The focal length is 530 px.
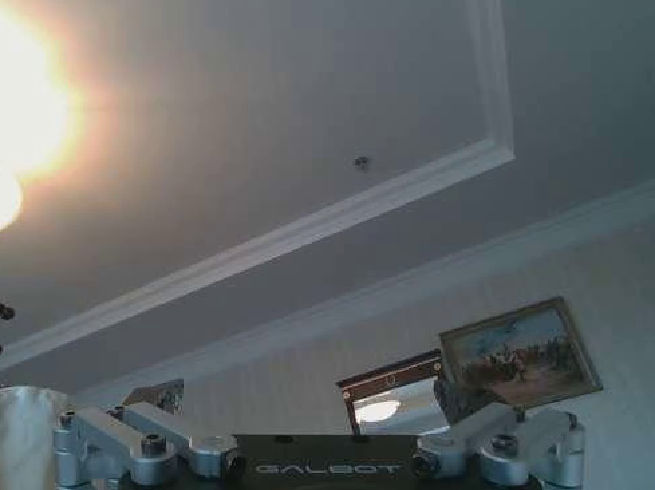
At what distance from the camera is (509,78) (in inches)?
91.97

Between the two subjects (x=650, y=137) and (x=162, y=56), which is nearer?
(x=162, y=56)

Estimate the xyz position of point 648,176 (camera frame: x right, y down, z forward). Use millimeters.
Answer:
(2003, -428, 3451)

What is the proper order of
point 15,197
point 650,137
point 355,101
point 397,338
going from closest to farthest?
point 15,197
point 355,101
point 650,137
point 397,338

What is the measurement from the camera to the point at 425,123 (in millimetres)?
2644

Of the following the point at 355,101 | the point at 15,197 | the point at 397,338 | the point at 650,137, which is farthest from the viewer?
the point at 397,338

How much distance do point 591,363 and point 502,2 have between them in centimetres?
227.7

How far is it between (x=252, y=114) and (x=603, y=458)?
2.725 metres

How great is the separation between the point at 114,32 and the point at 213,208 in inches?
45.88

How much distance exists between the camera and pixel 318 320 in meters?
3.986

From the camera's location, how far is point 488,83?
2461 mm

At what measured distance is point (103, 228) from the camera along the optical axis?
2.715 m

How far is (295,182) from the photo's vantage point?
2.791m

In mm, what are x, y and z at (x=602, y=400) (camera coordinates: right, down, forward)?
(1617, 926, 3177)

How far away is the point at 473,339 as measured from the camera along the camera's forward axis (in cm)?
355.8

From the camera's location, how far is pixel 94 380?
166.90 inches

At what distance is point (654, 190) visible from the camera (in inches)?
138.63

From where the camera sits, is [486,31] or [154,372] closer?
[486,31]

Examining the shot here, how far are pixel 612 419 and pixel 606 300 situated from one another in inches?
28.43

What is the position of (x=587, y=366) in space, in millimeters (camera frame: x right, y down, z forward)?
(1572, 740, 3270)

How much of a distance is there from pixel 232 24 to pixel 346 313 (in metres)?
2.484

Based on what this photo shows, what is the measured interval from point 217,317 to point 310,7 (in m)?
2.411

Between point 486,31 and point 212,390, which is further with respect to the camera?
point 212,390
